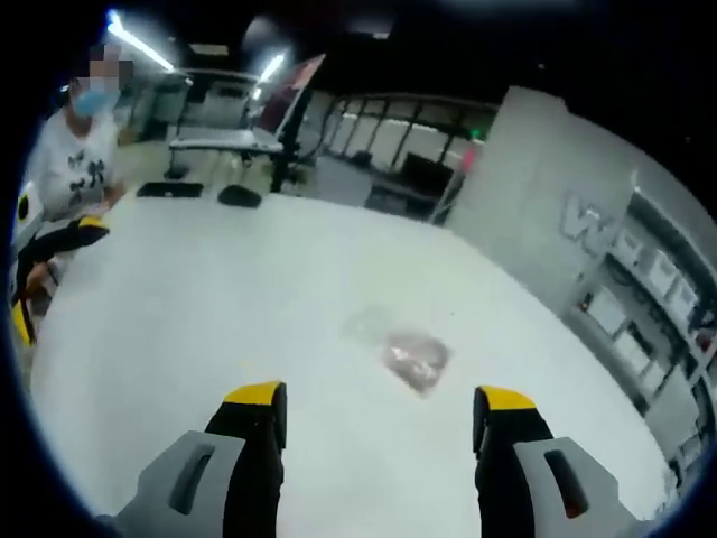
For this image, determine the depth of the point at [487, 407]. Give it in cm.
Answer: Looks like 8.6 centimetres.
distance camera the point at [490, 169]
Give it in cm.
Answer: Maybe 220.3 centimetres.
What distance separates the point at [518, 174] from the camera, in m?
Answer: I'd estimate 2.006 metres.
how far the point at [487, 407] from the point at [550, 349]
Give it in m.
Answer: Close to 0.524 metres.
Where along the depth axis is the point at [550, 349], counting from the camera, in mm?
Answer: It's about 437 millimetres away.
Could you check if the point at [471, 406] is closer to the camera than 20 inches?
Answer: yes
